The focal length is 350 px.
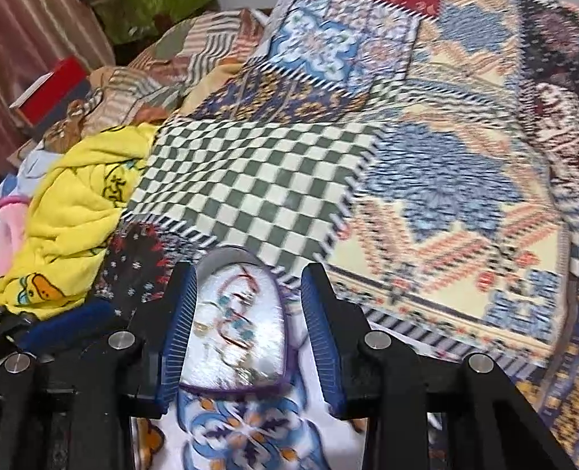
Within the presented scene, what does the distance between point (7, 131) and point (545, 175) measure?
188.5 cm

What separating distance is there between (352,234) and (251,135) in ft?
0.47

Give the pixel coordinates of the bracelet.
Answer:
(236, 318)

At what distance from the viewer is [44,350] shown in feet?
0.43

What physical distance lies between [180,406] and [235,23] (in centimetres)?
96.9

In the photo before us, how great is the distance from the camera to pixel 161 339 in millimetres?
82

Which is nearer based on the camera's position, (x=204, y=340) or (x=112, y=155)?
(x=204, y=340)

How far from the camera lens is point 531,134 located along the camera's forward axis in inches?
14.22

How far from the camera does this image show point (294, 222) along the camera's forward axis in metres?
0.26

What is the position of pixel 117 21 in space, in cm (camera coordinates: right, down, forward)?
(-78.6, -98.3, 127.5)

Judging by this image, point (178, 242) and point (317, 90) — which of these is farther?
point (317, 90)

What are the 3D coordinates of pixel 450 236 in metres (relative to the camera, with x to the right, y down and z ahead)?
(0.108, 0.004, 0.218)

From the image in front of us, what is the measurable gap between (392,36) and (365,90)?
0.13 meters

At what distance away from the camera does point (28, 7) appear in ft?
3.46

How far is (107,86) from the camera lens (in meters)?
0.81

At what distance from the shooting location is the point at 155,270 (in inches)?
10.95

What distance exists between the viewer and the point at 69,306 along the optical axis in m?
0.40

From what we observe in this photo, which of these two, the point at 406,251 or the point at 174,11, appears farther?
the point at 174,11
